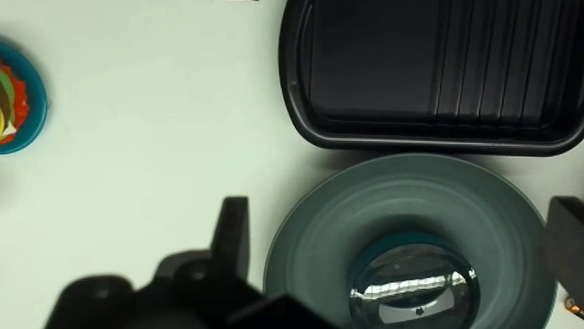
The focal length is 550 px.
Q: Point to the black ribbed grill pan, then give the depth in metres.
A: <450, 52>, 0.441 m
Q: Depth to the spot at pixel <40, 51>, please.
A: 0.453 m
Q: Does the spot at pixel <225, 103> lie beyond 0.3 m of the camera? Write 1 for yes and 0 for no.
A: 1
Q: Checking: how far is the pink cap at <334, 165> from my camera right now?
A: I don't see any pink cap in this image.
